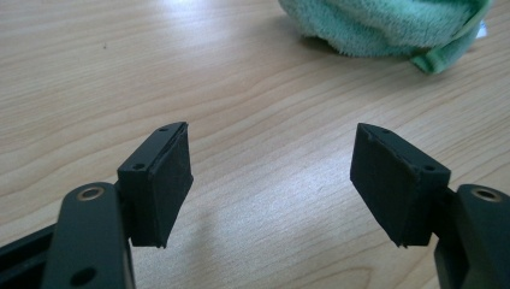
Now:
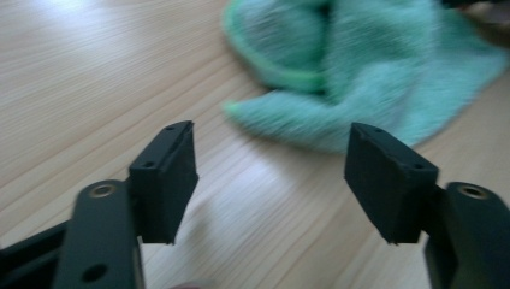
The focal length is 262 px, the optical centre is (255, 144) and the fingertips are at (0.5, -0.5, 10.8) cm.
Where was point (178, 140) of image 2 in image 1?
[450, 43]
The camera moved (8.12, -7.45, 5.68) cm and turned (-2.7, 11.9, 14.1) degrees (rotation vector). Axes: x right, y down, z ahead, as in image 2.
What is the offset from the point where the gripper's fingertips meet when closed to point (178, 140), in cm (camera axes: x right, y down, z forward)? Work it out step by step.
Match in image 1: (450, 43)
Lens distortion: small
Without the rotation = (450, 43) rotated by (2.7, -11.9, -14.1) degrees = (352, 6)
Disparity in x = 352 - 178 = 174 px
Pixels from centre = 352 - 255 = 97 px
Depth = (focal length · move right - pixels from centre · move ahead) / disparity = (262 · 8.12 - 97 · 5.68) / 174 = (2127.44 - 550.96) / 174 = 1576.48 / 174 = 9.1 cm
Right of the camera = (x - centre x) · depth / focal length = (178 - 255) · 9.1 / 262 = -2.7 cm
Down from the camera = (y - centre y) · depth / focal length = (140 - 144) · 9.1 / 262 = -0.1 cm
From the fingertips = (right, down, depth) - fingertips = (-2.7, -0.1, 9.1) - (0.5, -0.5, 10.8) = (-3.2, 0.4, -1.7) cm
Would the fingertips close on that exact spot? maybe
